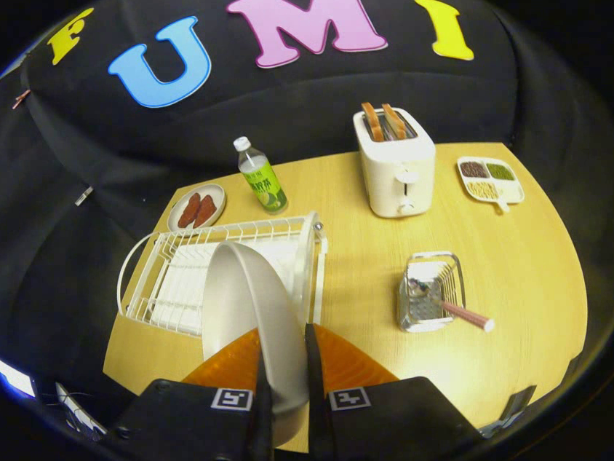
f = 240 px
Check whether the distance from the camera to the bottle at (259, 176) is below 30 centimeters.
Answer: No.
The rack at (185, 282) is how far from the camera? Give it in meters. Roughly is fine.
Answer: About 0.46 meters.
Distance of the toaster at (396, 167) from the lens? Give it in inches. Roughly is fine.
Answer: About 13 inches.
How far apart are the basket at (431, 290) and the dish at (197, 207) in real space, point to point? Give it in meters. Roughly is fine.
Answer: About 0.61 meters.
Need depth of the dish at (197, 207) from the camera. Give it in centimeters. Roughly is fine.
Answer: About 62 centimeters.
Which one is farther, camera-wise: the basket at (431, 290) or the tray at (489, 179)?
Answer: The tray.
